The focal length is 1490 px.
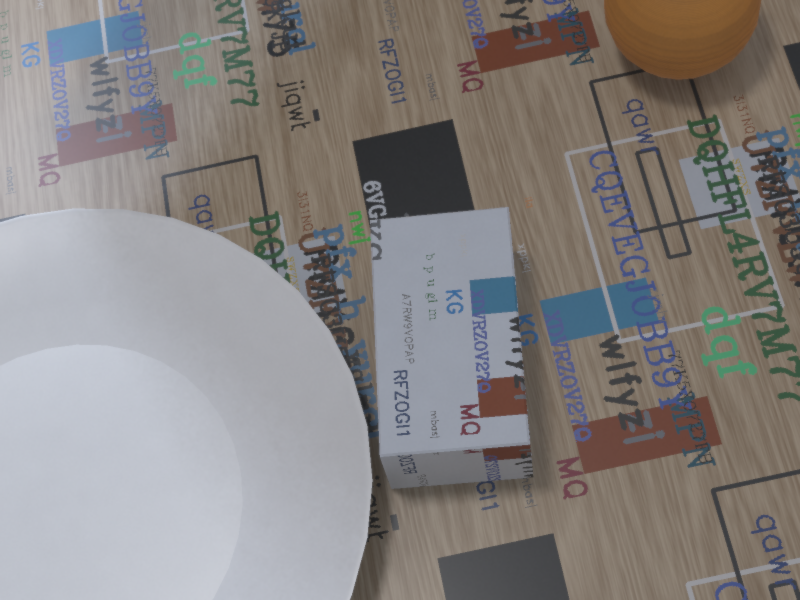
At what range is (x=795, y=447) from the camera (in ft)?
1.901

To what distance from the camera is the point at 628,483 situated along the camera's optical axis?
0.581 meters

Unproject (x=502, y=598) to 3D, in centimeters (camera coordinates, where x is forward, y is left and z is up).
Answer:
(56.6, -3.9, -11.3)

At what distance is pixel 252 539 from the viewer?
0.582m

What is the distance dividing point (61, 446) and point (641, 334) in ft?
0.793

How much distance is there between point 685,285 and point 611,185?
5.7cm

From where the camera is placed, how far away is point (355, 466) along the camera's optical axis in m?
0.572

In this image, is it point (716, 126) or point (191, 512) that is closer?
point (191, 512)

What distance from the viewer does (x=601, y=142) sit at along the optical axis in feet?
2.133

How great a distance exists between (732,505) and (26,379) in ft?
0.962

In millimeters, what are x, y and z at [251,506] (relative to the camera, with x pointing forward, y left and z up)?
(588, 59, -82)

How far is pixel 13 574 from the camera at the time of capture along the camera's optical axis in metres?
0.589

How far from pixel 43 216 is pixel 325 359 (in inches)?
5.62

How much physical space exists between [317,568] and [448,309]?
111 mm

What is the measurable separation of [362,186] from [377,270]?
0.241 ft

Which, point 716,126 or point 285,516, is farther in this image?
point 716,126

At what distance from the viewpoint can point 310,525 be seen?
1.876 ft

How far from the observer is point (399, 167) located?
2.153 ft

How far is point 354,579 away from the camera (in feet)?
1.806

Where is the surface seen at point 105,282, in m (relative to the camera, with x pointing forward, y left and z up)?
(0.633, 0.125, 0.007)
